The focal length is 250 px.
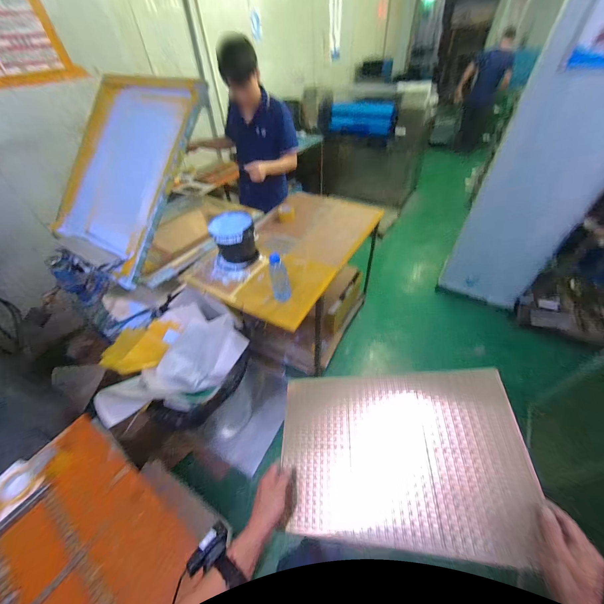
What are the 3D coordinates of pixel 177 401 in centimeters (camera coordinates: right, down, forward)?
(-52.6, 42.3, 107.6)

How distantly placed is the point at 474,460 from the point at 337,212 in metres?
1.349

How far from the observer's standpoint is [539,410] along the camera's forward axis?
1.287 m

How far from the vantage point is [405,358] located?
6.459 ft

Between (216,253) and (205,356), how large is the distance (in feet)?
1.700

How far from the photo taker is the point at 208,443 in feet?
4.625

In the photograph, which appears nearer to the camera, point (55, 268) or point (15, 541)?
point (15, 541)

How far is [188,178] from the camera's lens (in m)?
2.284

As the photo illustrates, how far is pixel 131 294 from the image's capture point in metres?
1.319

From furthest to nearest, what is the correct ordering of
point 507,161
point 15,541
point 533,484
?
point 507,161, point 15,541, point 533,484

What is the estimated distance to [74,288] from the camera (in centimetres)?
124.0

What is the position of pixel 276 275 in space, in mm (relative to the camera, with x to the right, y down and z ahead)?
(-97, -101, 981)

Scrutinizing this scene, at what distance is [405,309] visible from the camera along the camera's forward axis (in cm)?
193.3

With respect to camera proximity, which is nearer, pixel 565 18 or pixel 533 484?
pixel 533 484

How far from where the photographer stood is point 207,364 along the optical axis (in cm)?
115.9

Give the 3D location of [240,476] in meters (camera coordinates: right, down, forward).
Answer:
(-0.345, 0.980, 1.422)

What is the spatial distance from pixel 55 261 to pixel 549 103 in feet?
8.197

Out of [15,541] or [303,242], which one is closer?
[15,541]

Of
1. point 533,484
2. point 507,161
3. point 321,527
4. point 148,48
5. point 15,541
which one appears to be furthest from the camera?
point 148,48

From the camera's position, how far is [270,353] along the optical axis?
1895 millimetres

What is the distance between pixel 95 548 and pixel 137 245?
1.056 metres

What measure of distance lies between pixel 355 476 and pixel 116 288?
1348mm

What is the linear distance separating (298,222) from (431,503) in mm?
1383
